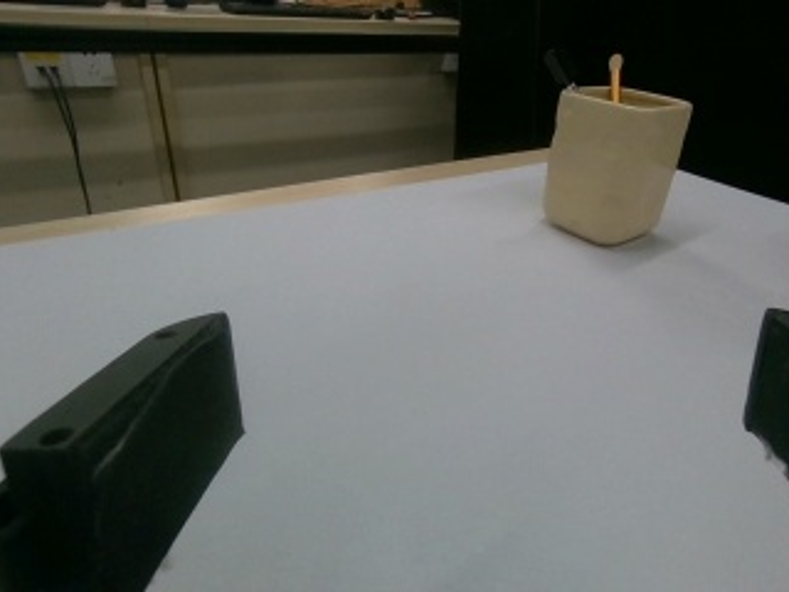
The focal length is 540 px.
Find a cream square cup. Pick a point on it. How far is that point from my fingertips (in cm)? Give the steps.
Where the fingertips would meet: pixel (485, 332), depth ≈ 11.4 cm
Cream square cup: pixel (617, 141), depth ≈ 39.2 cm
Ahead = object depth − fingertip depth = 39.2 − 11.4 = 27.8 cm
Right of the fingertips ≈ 12.1 cm
Down from the fingertips ≈ -12.1 cm
Straight-line distance = √(ahead² + right² + down²) = √(27.8² + 12.1² + (-12.1)²) = 32.6 cm
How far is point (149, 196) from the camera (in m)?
1.423
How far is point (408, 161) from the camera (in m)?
1.906
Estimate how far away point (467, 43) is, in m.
1.344
